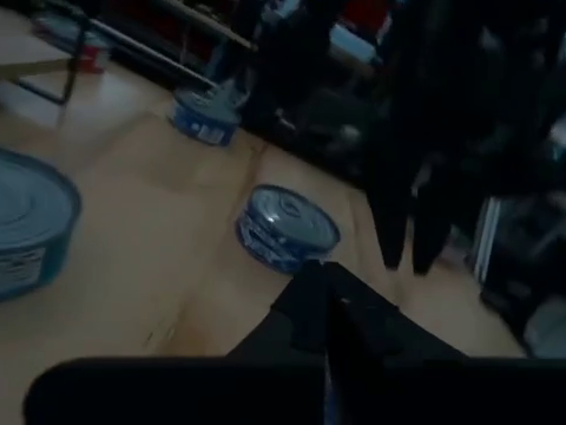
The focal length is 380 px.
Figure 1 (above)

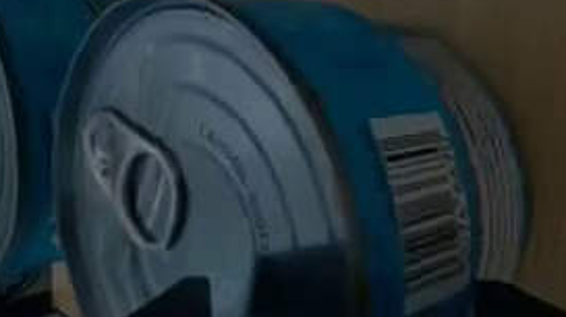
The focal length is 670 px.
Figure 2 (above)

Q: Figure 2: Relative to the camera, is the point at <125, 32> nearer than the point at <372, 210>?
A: no
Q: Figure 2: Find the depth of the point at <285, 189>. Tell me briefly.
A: Maybe 4.0 inches.
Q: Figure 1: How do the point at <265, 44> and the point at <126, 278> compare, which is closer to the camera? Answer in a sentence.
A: That's the point at <126, 278>.
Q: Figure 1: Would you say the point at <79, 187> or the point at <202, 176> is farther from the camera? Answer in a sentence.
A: The point at <202, 176> is the more distant one.
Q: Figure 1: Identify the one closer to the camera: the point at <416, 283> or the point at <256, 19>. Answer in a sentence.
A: The point at <416, 283> is nearer the lens.
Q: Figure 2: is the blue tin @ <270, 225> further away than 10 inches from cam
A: no
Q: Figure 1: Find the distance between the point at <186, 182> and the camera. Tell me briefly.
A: Looks like 13.8 inches.
